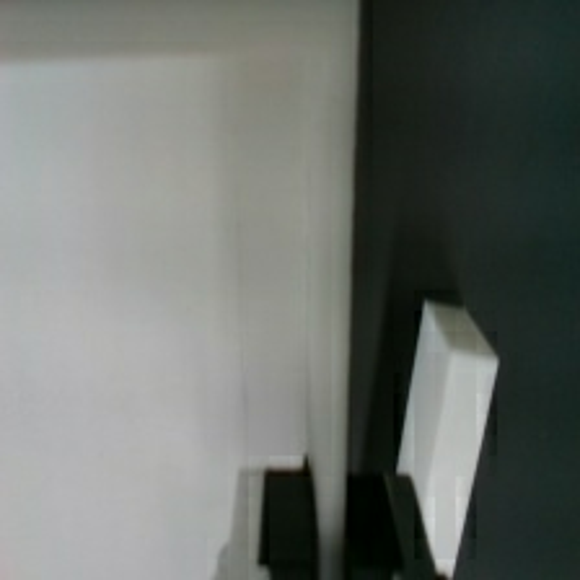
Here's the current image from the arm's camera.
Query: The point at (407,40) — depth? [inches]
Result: 7 in
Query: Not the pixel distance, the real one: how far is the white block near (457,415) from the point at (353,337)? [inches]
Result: 2 in
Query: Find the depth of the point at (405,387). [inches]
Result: 8 in
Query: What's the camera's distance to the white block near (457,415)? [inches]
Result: 7 in
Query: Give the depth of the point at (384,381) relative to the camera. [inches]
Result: 8 in
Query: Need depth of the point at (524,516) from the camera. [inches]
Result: 9 in
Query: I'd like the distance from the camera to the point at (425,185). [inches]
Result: 7 in
